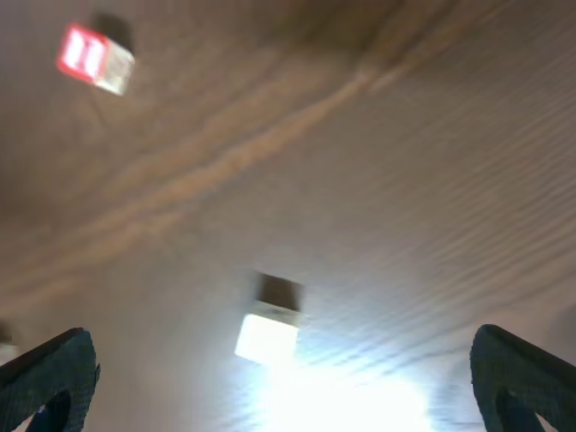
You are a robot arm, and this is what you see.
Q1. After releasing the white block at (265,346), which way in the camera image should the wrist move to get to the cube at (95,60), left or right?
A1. Left.

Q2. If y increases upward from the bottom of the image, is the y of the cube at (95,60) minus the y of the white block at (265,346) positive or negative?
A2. Positive.

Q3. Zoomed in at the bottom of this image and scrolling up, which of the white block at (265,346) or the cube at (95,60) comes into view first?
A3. The white block.

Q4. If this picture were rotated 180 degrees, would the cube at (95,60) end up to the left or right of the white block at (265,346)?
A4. Right.

